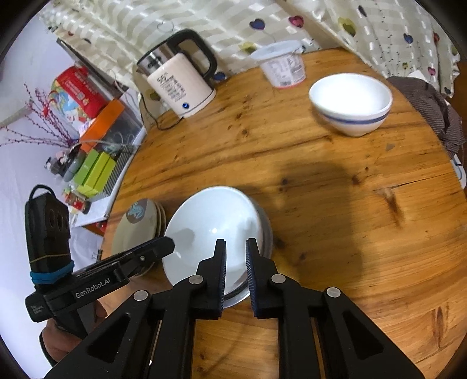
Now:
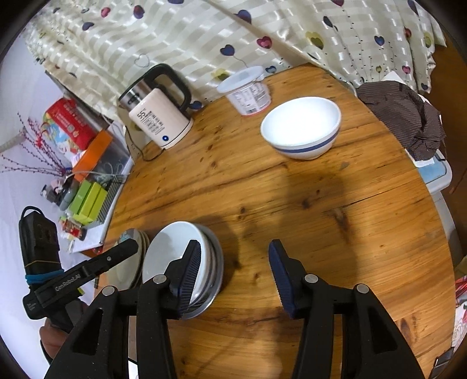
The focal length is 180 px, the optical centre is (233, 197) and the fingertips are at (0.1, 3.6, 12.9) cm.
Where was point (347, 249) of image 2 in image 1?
[397, 232]
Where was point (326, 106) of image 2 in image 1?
[374, 86]
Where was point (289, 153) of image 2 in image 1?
[339, 123]
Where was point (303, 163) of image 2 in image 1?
[348, 138]
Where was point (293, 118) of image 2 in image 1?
[339, 92]
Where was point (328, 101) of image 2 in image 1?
[375, 81]
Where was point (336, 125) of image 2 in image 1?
[388, 104]
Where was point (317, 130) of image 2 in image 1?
[367, 106]
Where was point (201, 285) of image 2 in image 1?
[243, 276]
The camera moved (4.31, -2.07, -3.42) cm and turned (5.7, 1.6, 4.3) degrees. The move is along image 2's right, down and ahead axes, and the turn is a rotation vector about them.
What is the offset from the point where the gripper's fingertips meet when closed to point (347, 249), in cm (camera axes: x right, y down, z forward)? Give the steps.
Match in image 1: (397, 232)
Lens distortion: too large to triangulate
Estimated depth ≈ 15.6 cm
Right of the camera ≈ 12.0 cm
Down from the camera ≈ 5.5 cm
From the fingertips = (right, down, depth) - fingertips = (12.0, 5.5, 15.6) - (0.1, 3.6, 12.9) = (11.9, 1.9, 2.7) cm
Between the fingers? no
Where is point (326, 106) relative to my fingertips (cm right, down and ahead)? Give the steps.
Match in image 1: (374, 86)
Lens distortion: too large to triangulate
Estimated depth ≈ 20.3 cm
Right of the camera ≈ 13.0 cm
Down from the camera ≈ -12.7 cm
From the fingertips = (right, down, depth) - fingertips = (13.0, -12.7, 20.3) - (0.1, 3.6, 12.9) = (12.9, -16.3, 7.4) cm
Between the fingers? no
